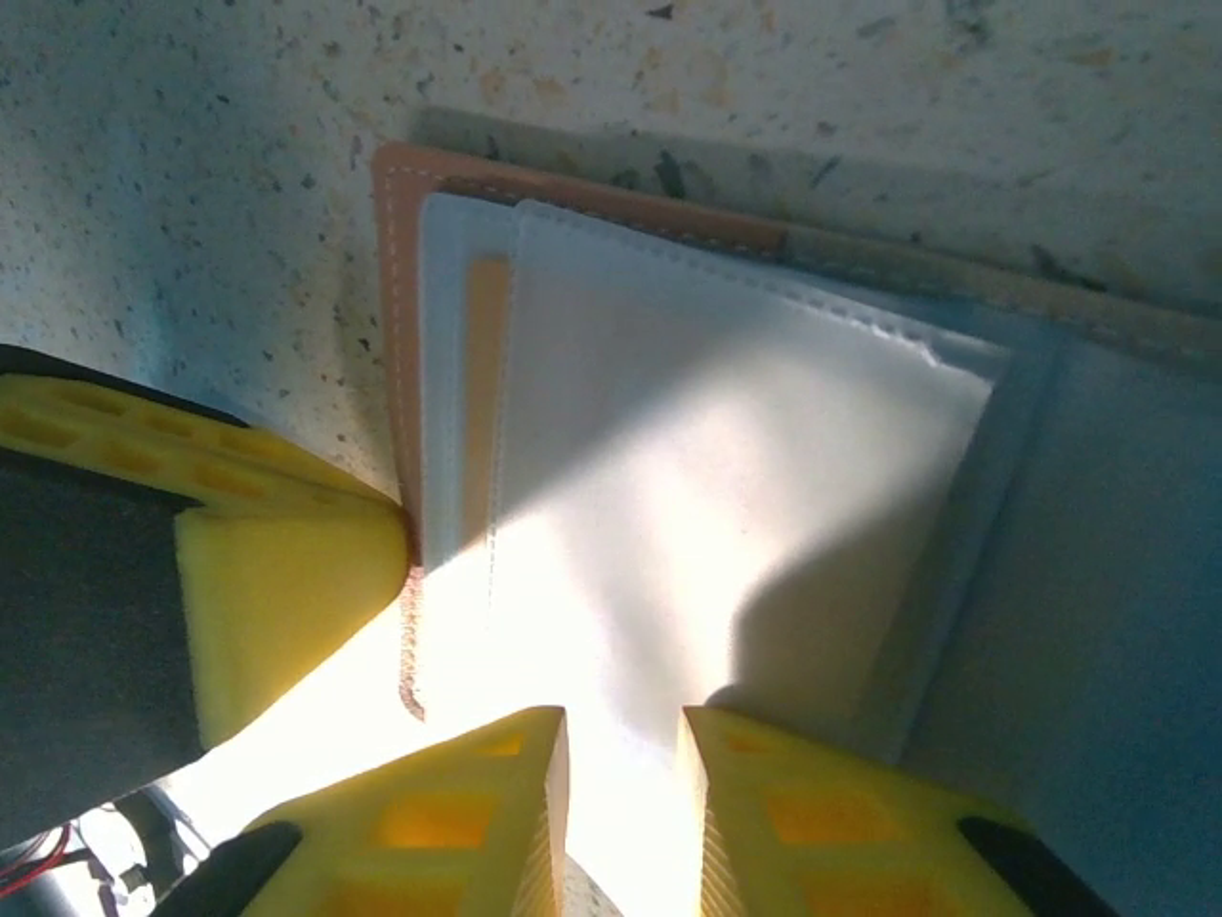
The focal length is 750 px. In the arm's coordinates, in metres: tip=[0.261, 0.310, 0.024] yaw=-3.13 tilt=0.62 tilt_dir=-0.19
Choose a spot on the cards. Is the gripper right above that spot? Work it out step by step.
Cards: at (487, 381)
Where the gripper would land: (649, 719)
Offset right in the picture ≈ -0.026 m
Offset up in the picture ≈ 0.041 m
Picture right, in the arm's axes = (cos(yaw), sin(yaw)) = (cos(-3.13), sin(-3.13)) = (-1.000, -0.012)
Picture up, in the arm's axes = (-sin(yaw), cos(yaw)) = (0.012, -1.000)
Move = offset right × picture right + offset up × picture up = -0.026 × (-1.000, -0.012) + 0.041 × (0.012, -1.000) = (0.026, -0.041) m
Goal = tip + move = (0.261, 0.310) + (0.026, -0.041) = (0.287, 0.269) m
Distance to move = √(0.026² + (-0.041)²) = 0.049 m
Lined up (within 0.02 m)? 0.049 ≥ 0.02, so no
